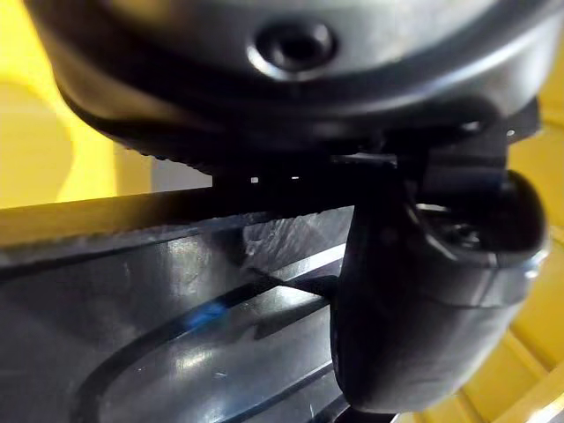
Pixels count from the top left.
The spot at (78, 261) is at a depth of 0.06 m.
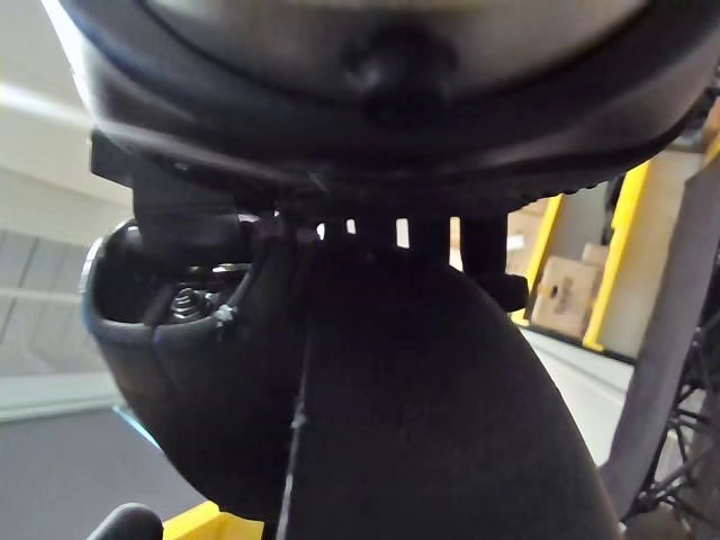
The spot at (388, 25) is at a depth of 0.04 m.
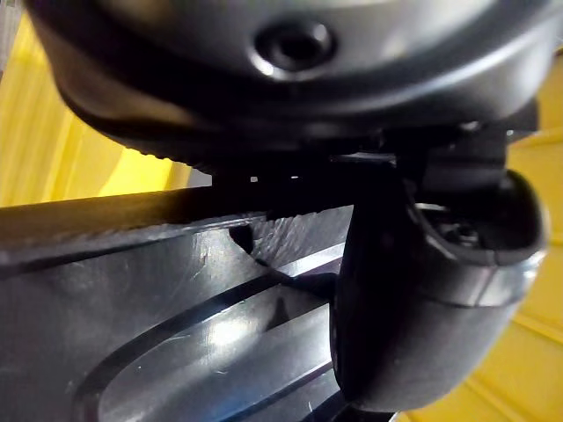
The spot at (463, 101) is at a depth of 0.05 m.
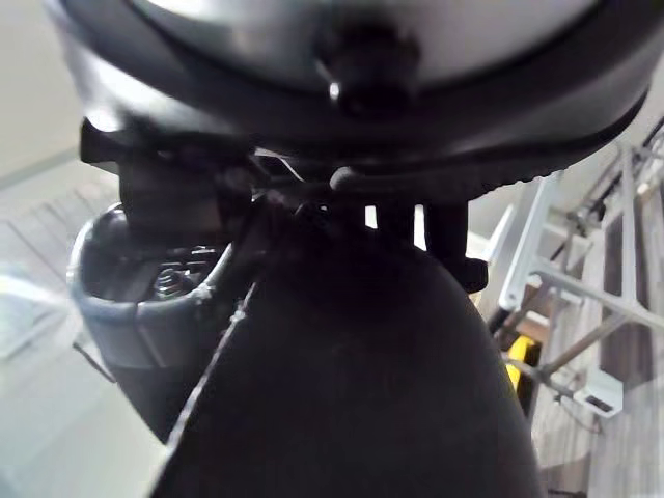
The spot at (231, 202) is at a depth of 0.06 m.
